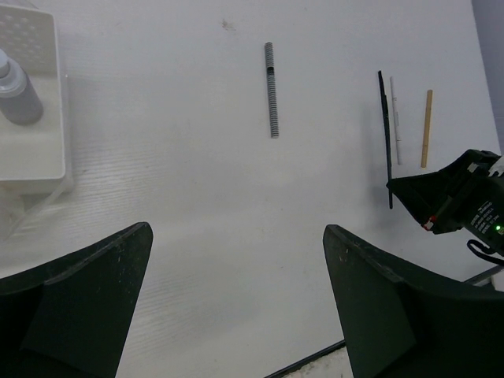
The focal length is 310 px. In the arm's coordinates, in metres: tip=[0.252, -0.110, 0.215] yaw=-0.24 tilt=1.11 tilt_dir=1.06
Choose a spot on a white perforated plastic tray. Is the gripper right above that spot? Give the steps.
White perforated plastic tray: at (32, 150)
Where the gripper would land: (155, 235)
Offset right in the picture ~ -0.115 m
Offset up in the picture ~ 0.076 m
Picture right, in the arm's axes = (cos(yaw), sin(yaw)) = (cos(-0.24), sin(-0.24)) = (0.971, -0.238)
Picture up, in the arm's axes = (-sin(yaw), cos(yaw)) = (0.238, 0.971)
Move = offset right * picture right + offset up * picture up = -0.115 * (0.971, -0.238) + 0.076 * (0.238, 0.971) = (-0.094, 0.101) m
New position = tip + move = (0.252, -0.110) + (-0.094, 0.101) = (0.158, -0.009) m
Distance to move = sqrt((-0.094)**2 + 0.101**2) = 0.138 m
Lined up (within 0.02 m)? 0.138 >= 0.02, so no
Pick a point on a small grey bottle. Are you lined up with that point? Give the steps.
Small grey bottle: at (16, 94)
Where the gripper would land: (155, 235)
Offset right in the picture ~ -0.117 m
Offset up in the picture ~ 0.097 m
Picture right, in the arm's axes = (cos(yaw), sin(yaw)) = (cos(-0.24), sin(-0.24)) = (0.971, -0.238)
Picture up, in the arm's axes = (-sin(yaw), cos(yaw)) = (0.238, 0.971)
Move = offset right * picture right + offset up * picture up = -0.117 * (0.971, -0.238) + 0.097 * (0.238, 0.971) = (-0.091, 0.122) m
New position = tip + move = (0.252, -0.110) + (-0.091, 0.122) = (0.161, 0.012) m
Distance to move = sqrt((-0.091)**2 + 0.122**2) = 0.152 m
Lined up (within 0.02 m)? 0.152 >= 0.02, so no
